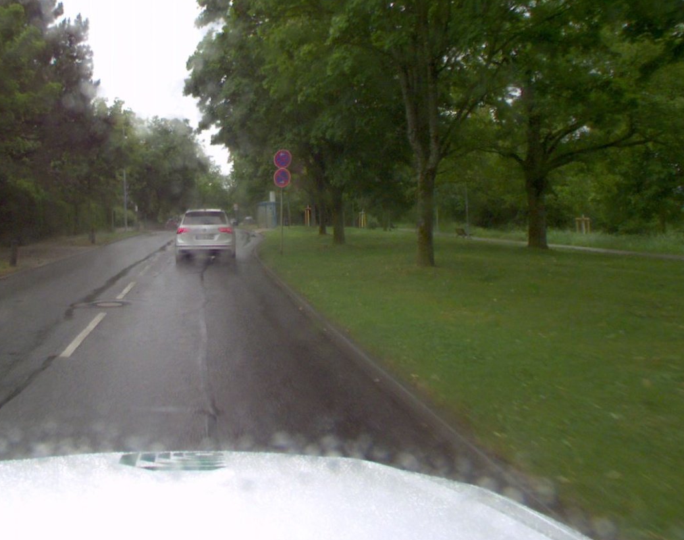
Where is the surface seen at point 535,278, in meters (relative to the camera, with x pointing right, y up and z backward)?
(2.95, -0.08, -11.93)

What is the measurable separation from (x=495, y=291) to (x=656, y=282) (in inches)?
114

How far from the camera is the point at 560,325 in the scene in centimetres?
746

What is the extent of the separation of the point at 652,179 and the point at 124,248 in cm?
2420

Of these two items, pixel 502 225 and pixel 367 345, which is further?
pixel 502 225

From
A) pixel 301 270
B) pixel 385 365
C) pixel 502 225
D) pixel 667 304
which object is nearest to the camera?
pixel 385 365

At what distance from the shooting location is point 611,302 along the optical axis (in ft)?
30.2

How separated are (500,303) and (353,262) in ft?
25.5

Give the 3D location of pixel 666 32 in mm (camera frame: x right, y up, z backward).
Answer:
(5796, 4504, -13881)

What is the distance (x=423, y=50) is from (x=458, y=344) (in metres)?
9.29

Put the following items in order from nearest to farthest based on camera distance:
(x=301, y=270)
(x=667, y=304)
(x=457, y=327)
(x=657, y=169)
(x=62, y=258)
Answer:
(x=457, y=327) < (x=667, y=304) < (x=301, y=270) < (x=62, y=258) < (x=657, y=169)

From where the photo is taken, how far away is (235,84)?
21291 mm

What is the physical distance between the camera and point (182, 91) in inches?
939

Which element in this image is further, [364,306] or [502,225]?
[502,225]

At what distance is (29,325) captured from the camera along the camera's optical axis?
25.7 ft

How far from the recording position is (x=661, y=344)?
21.4 feet

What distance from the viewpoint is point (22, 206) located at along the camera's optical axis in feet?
82.3

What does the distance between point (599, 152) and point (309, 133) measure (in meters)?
10.3

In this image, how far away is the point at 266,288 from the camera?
41.6 ft

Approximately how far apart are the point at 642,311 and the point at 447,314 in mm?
1957

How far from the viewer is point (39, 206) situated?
28.2 metres

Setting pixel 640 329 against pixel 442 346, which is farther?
pixel 640 329

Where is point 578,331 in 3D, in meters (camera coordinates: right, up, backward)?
(2.12, -0.55, -7.15)
